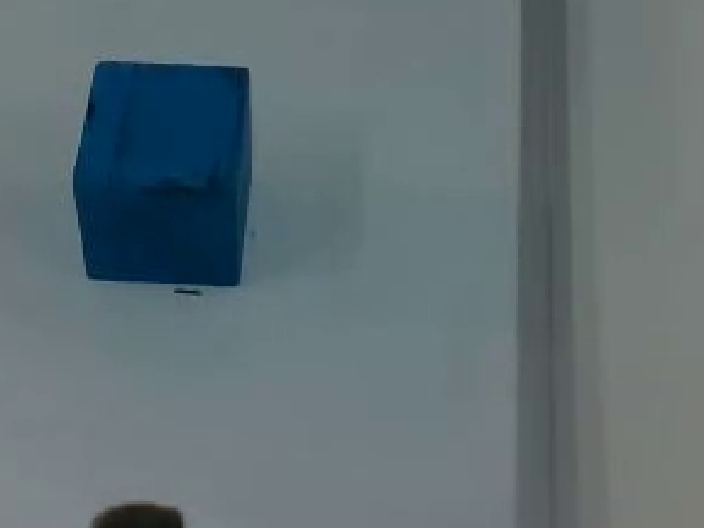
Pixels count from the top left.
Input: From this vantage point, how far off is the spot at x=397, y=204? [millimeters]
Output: 500 mm
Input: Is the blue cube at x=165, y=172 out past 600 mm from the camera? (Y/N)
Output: N
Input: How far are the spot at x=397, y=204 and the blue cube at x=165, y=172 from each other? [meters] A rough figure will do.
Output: 0.09 m
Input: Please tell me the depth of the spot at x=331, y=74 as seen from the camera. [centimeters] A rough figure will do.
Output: 54 cm
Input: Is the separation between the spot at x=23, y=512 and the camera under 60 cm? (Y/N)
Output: Y
